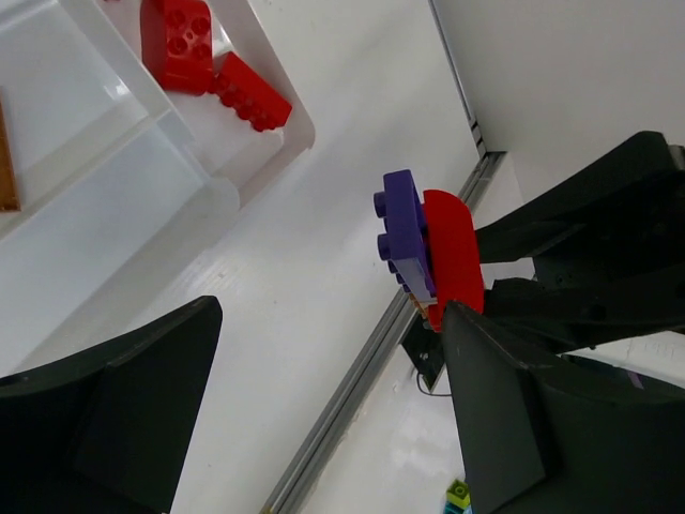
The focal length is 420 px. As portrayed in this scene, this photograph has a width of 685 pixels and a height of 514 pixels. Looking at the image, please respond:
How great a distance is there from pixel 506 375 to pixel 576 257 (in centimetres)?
16.5

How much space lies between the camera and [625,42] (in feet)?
1.610

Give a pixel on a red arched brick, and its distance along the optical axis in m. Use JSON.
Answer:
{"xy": [455, 252], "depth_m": 0.179}

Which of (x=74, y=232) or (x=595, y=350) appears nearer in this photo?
(x=74, y=232)

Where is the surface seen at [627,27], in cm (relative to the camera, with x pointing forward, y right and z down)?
(47.9, 32.8, -26.9)

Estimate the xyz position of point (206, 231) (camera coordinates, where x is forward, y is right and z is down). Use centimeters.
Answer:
(30.3, -9.8, -2.1)

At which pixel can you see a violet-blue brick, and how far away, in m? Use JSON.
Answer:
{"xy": [406, 241], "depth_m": 0.135}

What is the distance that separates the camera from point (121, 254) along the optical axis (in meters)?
0.282

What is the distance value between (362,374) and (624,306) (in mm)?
347

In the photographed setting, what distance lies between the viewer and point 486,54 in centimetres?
58.8

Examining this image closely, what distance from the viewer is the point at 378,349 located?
502mm

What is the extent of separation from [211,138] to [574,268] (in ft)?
0.868

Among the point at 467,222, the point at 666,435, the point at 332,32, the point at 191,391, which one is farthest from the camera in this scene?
the point at 332,32

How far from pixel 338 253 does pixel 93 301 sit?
233 millimetres

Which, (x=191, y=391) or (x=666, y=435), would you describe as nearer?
(x=666, y=435)

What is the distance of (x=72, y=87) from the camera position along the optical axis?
25.2 centimetres

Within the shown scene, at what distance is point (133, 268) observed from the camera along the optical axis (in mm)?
289

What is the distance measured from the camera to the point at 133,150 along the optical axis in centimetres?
28.2

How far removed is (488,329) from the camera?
0.110 m
